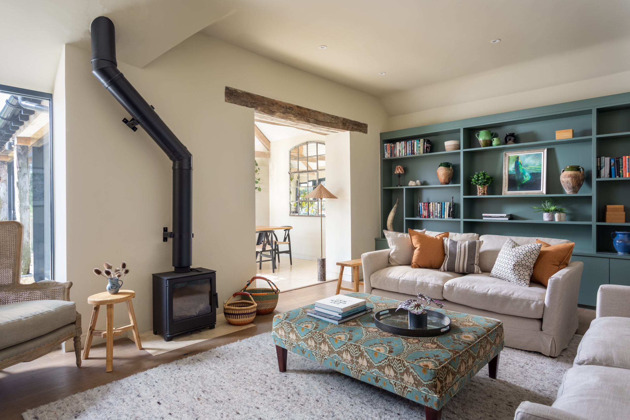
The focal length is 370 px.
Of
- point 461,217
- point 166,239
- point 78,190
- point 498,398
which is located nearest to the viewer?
point 498,398

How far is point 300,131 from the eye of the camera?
25.7 feet

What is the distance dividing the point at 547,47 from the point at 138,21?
4.09 m

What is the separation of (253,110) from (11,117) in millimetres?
2178

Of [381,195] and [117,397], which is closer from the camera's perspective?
[117,397]

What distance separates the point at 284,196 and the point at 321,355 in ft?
20.7

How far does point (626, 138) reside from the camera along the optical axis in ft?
13.7

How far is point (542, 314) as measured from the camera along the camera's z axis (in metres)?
2.77

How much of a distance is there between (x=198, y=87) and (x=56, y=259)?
2019mm

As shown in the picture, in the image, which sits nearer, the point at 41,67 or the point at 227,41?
the point at 41,67

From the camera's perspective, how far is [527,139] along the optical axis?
4.87 meters

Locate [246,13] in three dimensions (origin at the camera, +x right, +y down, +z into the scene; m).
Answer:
(-0.61, -1.74, 3.32)

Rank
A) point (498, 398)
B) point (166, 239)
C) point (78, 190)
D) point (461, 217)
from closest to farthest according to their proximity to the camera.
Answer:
point (498, 398) → point (78, 190) → point (166, 239) → point (461, 217)

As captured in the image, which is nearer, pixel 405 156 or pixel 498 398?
pixel 498 398

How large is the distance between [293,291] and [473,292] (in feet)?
7.89

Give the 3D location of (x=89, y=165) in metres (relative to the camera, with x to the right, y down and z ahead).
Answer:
(-1.82, -0.36, 3.02)

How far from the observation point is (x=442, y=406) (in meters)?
1.72

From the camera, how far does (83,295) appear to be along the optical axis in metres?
3.00

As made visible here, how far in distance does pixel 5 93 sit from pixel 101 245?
5.09 feet

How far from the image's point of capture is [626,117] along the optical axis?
4176mm

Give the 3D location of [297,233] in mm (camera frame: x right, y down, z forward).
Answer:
(-370, 497, 7980)

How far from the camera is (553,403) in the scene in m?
1.33

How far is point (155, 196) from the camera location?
134 inches
